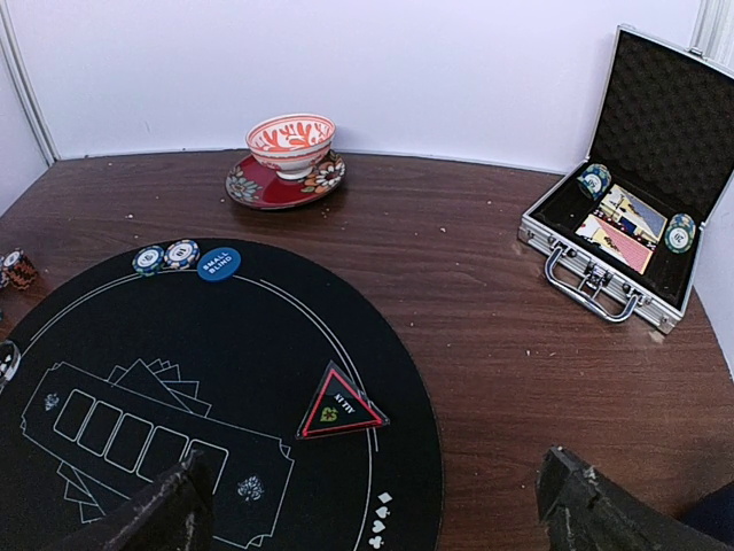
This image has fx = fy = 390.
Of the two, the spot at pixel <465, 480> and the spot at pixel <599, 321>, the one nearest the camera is the spot at pixel <465, 480>.
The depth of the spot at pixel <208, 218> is 17.7 in.
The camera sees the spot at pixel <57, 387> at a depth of 10.9 in.
